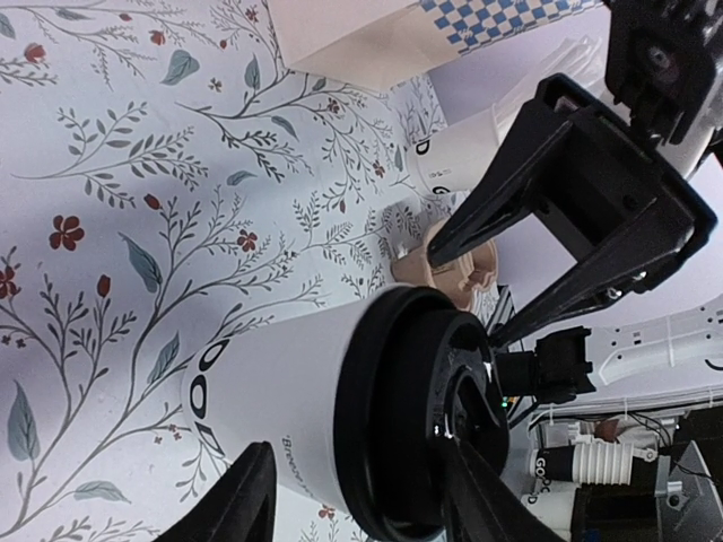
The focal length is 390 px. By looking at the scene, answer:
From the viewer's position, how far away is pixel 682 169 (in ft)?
0.427

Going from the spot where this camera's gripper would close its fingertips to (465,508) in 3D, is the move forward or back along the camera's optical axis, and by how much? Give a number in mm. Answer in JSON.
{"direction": "back", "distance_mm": 22}

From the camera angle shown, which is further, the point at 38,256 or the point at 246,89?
the point at 246,89

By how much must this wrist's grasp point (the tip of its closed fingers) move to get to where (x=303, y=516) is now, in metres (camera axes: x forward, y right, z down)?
(0.114, -0.035, 0.107)

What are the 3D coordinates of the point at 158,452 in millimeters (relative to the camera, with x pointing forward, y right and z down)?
(149, -93, 87)

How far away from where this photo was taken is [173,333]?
170 millimetres

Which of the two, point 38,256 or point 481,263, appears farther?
point 481,263

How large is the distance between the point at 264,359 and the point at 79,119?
0.472 feet

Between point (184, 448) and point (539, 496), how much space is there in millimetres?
690

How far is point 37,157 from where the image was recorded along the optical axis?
12.3cm

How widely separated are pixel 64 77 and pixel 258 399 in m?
0.175

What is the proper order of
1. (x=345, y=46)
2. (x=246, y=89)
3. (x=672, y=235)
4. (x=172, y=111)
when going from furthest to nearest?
(x=345, y=46) > (x=246, y=89) > (x=172, y=111) > (x=672, y=235)

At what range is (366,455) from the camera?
3.43 inches

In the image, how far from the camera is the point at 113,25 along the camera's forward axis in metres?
0.155

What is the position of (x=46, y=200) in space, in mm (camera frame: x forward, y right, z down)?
(126, -134, -28)

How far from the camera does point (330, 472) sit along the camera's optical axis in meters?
0.091

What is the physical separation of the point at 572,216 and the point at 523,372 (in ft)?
1.131

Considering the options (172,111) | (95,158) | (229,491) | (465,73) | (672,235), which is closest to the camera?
(229,491)

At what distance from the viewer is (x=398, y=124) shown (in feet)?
1.354

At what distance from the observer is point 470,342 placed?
0.123 meters

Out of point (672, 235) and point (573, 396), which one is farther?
point (573, 396)

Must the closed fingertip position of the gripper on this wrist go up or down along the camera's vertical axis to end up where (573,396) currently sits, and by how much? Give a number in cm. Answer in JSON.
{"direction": "down", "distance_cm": 10.7}

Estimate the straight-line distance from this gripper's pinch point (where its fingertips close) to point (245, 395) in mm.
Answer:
50

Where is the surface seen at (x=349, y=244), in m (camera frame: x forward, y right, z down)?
(0.298, -0.007, -0.016)

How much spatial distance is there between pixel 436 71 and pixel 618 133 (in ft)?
1.684

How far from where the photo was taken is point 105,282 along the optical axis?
0.478ft

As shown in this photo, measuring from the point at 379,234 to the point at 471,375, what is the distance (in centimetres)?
22.9
